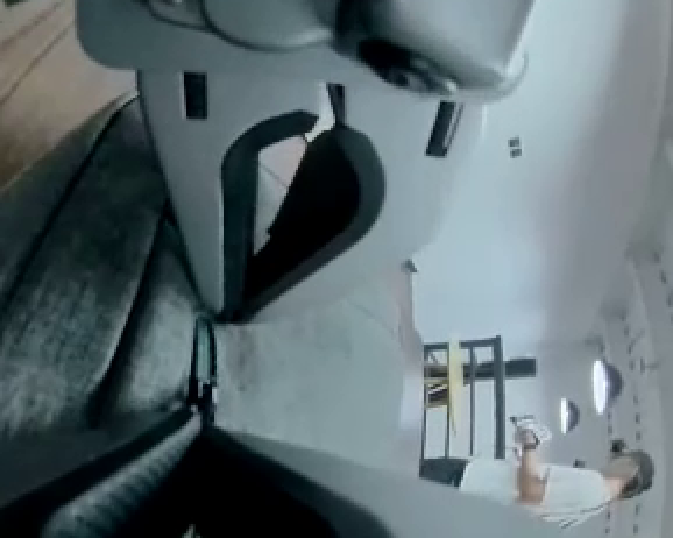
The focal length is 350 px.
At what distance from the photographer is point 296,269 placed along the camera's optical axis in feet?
0.42

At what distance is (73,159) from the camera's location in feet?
0.34

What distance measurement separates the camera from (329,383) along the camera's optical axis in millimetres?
180

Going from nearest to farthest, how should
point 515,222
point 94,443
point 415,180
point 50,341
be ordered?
point 94,443 → point 50,341 → point 415,180 → point 515,222

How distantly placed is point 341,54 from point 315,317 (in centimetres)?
12.5

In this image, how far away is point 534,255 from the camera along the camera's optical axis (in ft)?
11.76

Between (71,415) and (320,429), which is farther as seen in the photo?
(320,429)

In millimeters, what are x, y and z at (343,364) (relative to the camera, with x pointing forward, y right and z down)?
(194, 5, 51)

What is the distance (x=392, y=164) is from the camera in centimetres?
11.1

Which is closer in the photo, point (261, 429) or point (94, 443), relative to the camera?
point (94, 443)

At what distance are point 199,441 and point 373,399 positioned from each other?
149 mm

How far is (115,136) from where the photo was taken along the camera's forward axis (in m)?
0.12

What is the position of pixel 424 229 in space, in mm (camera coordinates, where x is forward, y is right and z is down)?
(125, 30, -13)

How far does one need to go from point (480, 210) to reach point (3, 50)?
341.8 centimetres

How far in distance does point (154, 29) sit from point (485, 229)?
3.58 metres

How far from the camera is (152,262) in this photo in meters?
0.12

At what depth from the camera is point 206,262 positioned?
0.12 m

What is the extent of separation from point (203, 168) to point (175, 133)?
14mm

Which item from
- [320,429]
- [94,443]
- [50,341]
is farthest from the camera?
[320,429]

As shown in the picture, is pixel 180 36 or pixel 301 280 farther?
pixel 301 280

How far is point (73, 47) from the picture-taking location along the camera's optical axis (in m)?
0.16

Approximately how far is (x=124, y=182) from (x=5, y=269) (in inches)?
2.18

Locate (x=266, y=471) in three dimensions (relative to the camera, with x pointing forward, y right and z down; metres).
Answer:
(0.064, -0.011, 0.039)
